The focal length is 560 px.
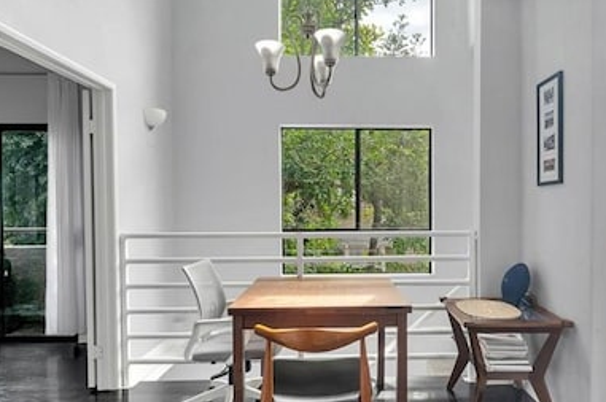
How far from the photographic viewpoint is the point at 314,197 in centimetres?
571

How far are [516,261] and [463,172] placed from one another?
6.01 feet

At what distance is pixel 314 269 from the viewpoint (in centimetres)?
589

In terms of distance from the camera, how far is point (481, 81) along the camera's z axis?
12.3 feet

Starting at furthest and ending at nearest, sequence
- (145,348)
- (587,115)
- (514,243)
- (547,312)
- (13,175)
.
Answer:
(13,175) > (145,348) > (514,243) > (547,312) > (587,115)

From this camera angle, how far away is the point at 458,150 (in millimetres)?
5485

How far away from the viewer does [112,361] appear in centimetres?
389

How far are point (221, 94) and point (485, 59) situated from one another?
9.01 feet

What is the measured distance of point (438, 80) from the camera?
18.0 feet

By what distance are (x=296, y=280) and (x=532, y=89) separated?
196 cm

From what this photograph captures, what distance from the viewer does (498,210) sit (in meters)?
3.79

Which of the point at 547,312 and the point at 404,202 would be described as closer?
the point at 547,312

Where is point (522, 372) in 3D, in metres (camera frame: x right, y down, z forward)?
(1.23, 0.96, 3.03)

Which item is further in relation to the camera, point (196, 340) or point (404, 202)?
point (404, 202)

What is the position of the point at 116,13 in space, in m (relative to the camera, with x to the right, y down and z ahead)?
(-1.28, -1.31, 4.04)

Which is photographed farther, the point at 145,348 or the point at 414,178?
the point at 414,178

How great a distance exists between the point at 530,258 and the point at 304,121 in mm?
2738

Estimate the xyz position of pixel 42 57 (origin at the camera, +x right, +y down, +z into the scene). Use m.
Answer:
(-1.34, -0.74, 3.02)

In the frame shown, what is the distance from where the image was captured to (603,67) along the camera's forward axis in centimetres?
263

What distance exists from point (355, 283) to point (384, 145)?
2.49 metres

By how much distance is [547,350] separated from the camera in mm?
2954

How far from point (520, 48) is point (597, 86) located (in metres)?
1.15

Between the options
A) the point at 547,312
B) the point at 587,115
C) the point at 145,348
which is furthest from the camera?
the point at 145,348
